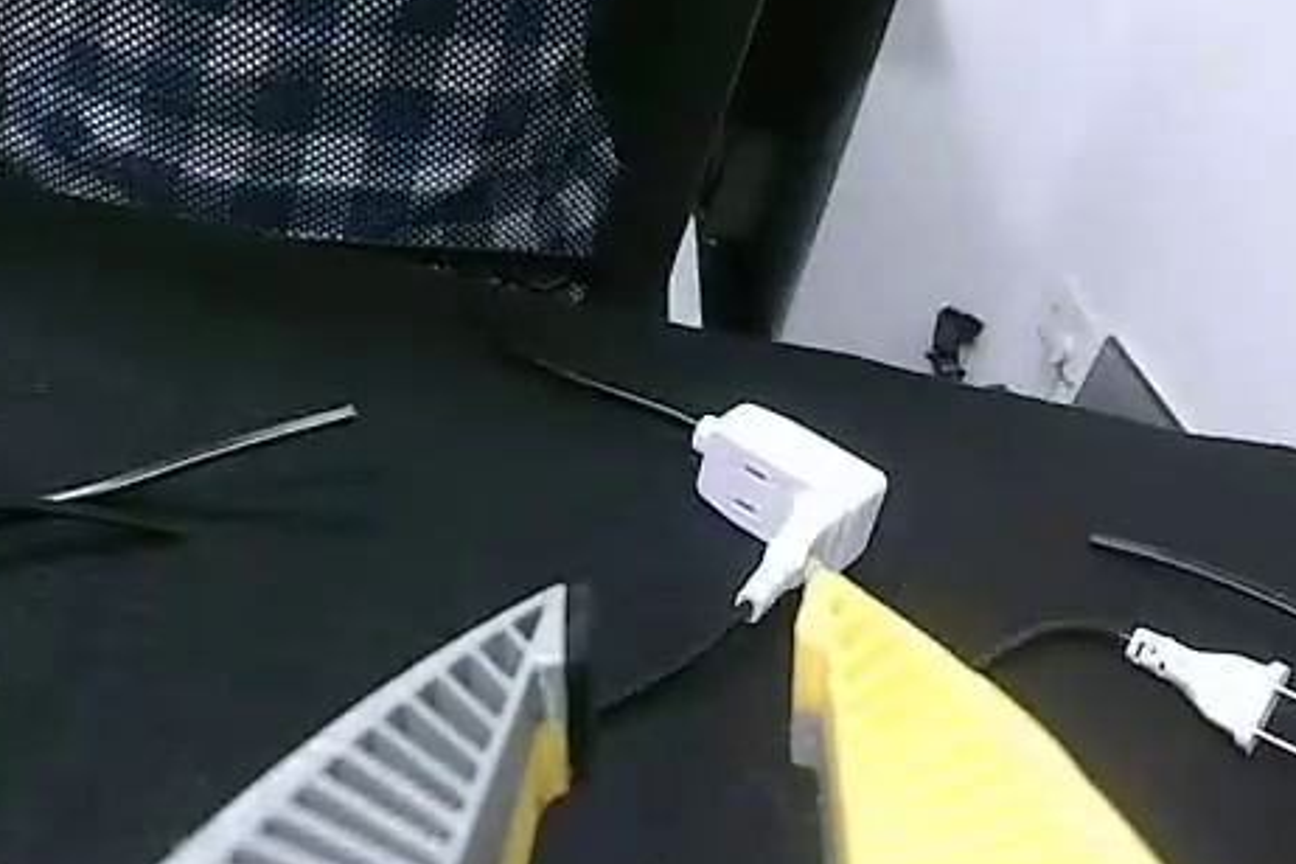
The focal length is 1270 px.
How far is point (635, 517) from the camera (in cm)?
34.0
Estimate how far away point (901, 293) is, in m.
1.741
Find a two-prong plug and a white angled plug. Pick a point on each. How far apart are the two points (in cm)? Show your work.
Two-prong plug: at (1230, 691), depth ≈ 32.5 cm
White angled plug: at (784, 486), depth ≈ 33.5 cm
Difference across the image ≈ 12.4 cm
Depth difference = 33.5 - 32.5 = 1.0 cm
Total distance = sqrt(difference across the image^2 + depth difference^2) = sqrt(12.4^2 + 1.0^2) = 12.4 cm
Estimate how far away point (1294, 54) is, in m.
1.218
